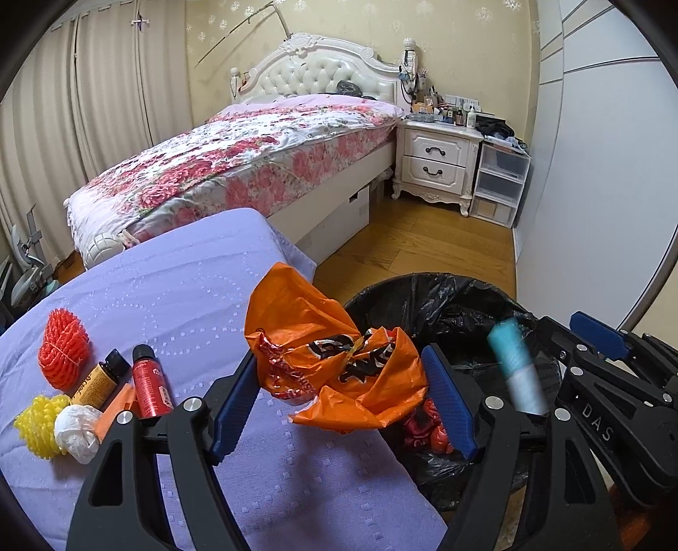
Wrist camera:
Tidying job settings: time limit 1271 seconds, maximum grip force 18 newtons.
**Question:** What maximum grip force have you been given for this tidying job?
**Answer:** The maximum grip force is 18 newtons.

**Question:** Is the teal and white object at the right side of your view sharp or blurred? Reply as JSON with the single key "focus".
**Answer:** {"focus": "blurred"}

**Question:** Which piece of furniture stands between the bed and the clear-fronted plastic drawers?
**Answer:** A white nightstand stands between the bed and the plastic drawers.

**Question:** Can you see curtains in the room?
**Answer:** Yes, there are beige curtains on the left side of the room.

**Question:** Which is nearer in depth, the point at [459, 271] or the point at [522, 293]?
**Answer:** Pretty sure it's the point at [522, 293].

